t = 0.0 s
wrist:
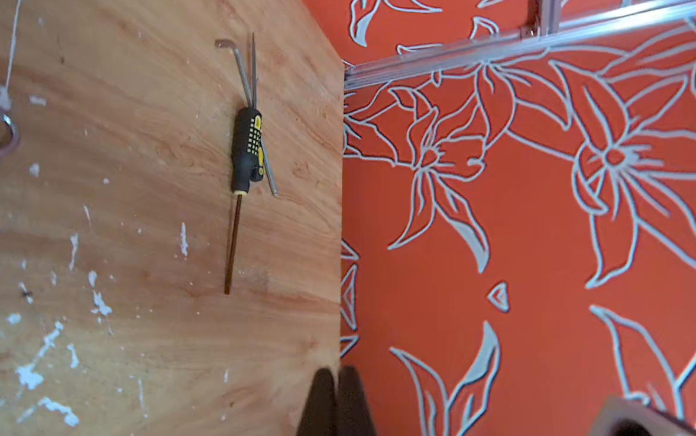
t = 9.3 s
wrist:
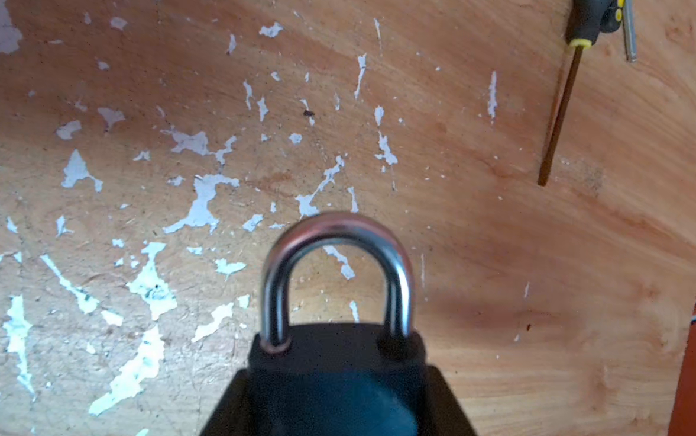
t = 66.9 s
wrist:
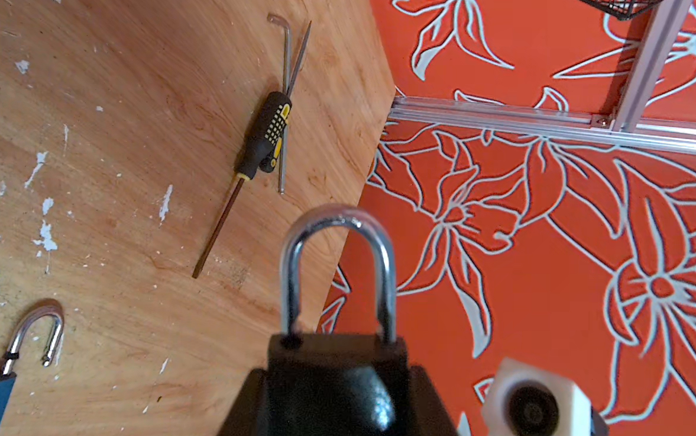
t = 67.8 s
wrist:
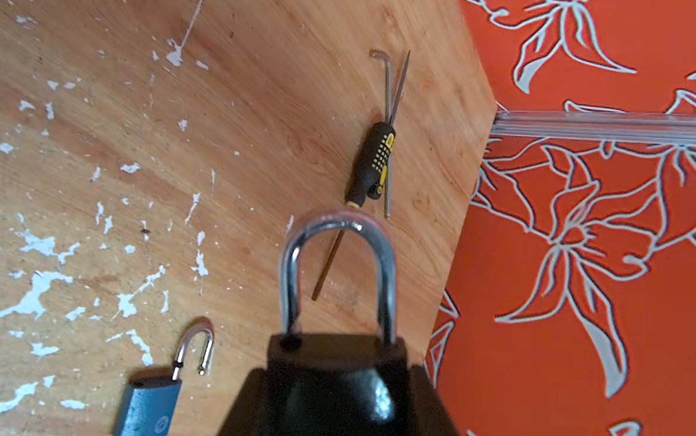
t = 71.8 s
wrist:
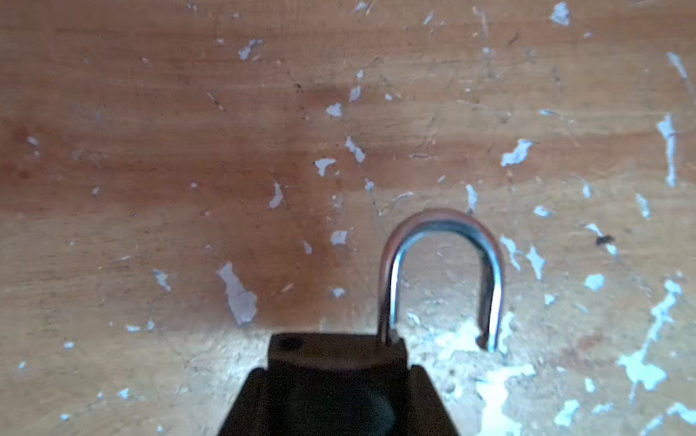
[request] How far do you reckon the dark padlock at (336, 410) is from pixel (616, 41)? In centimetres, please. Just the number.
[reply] 14
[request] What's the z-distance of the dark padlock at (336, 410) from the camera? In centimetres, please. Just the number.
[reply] 9
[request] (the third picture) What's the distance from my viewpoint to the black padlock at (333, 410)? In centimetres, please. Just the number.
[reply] 9
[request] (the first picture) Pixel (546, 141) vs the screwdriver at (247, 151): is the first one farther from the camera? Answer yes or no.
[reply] Yes.
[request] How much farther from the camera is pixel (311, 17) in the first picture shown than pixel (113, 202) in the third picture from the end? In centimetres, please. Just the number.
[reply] 38
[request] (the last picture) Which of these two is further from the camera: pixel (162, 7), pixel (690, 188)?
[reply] pixel (690, 188)
